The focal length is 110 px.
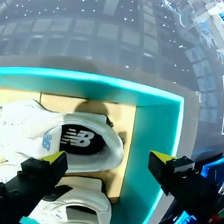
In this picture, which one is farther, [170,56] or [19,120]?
[170,56]

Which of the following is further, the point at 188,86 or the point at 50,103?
the point at 188,86

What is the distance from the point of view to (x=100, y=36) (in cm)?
24.3

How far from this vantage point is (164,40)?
29.6 cm

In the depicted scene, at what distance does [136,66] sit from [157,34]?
0.163 m

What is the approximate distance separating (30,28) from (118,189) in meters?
0.504

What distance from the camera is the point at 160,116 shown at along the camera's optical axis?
0.173 meters

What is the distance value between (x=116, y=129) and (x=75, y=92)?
12.3cm

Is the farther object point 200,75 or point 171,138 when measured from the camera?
point 200,75

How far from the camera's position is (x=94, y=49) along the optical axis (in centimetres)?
24.1

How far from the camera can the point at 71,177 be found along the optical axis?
0.216 m

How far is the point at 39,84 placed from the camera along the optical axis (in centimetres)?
13.4

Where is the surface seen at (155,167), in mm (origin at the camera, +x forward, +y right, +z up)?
(93, 41, -52)

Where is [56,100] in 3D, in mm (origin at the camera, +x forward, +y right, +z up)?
(216, -113, 23)

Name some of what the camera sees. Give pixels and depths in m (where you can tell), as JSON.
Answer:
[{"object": "shoebox", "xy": [155, 129], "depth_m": 0.181}, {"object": "shoe", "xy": [25, 129]}]

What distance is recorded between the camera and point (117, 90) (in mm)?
128

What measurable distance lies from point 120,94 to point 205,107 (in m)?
0.433

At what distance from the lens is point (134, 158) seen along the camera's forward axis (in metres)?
0.232
